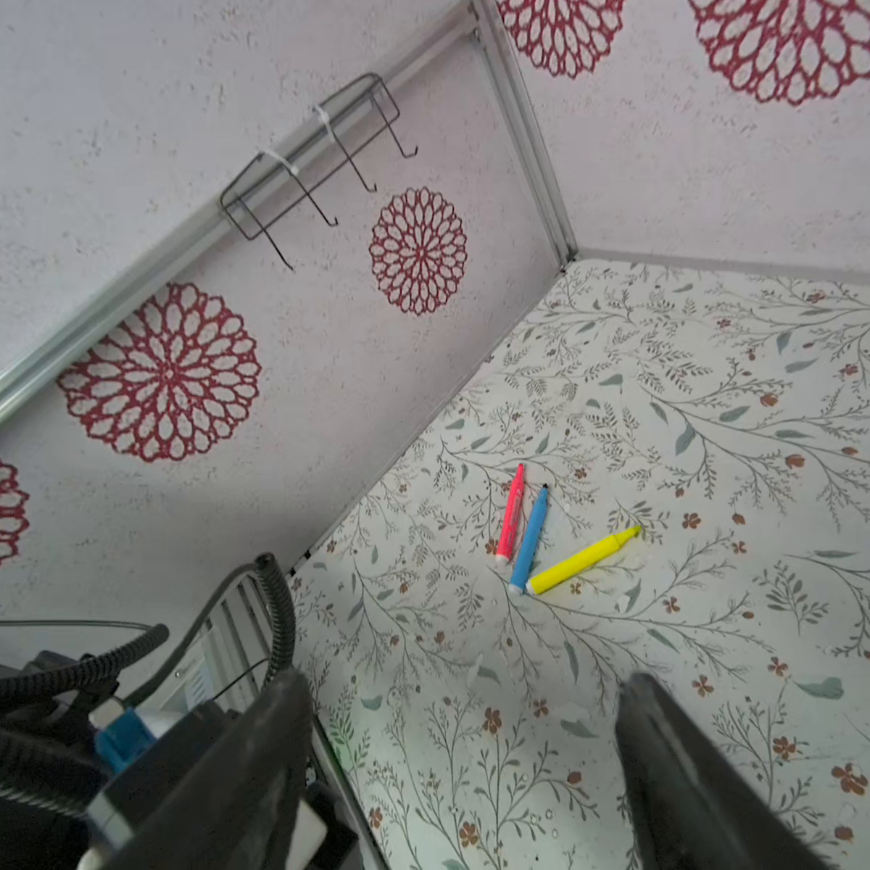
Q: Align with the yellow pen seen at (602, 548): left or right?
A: right
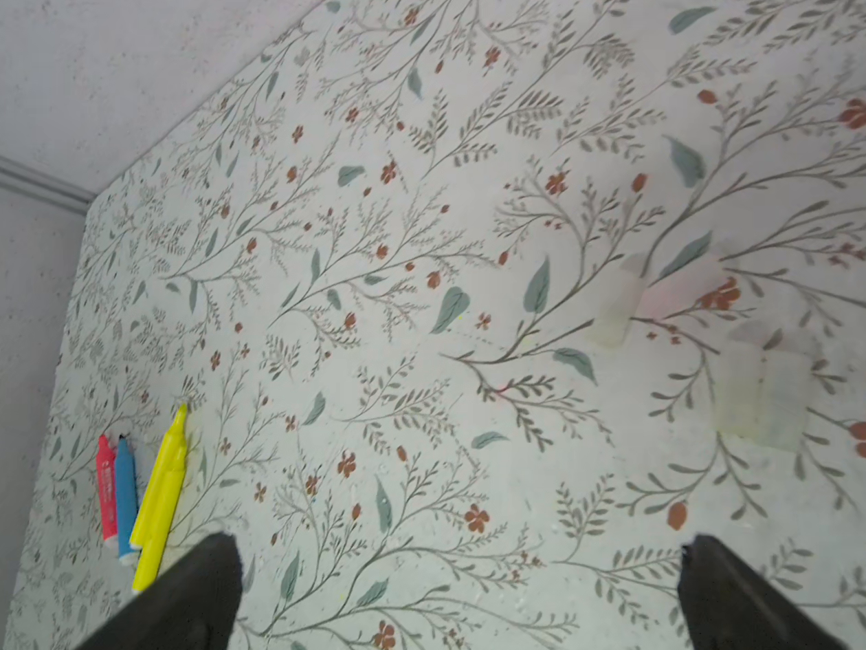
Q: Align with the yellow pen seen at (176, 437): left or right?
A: left
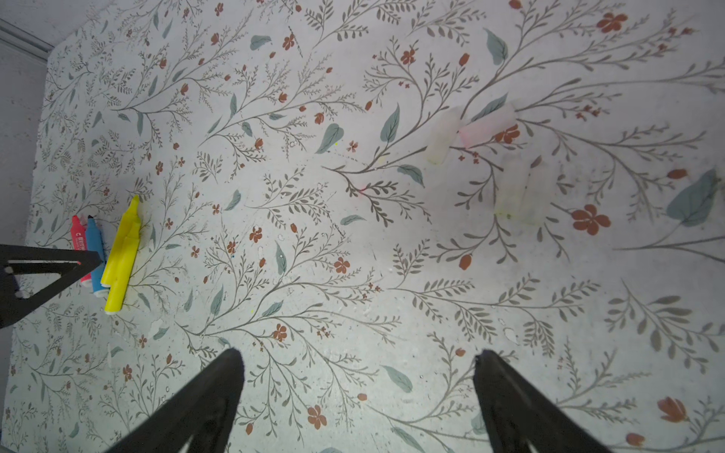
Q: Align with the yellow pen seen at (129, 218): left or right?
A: left
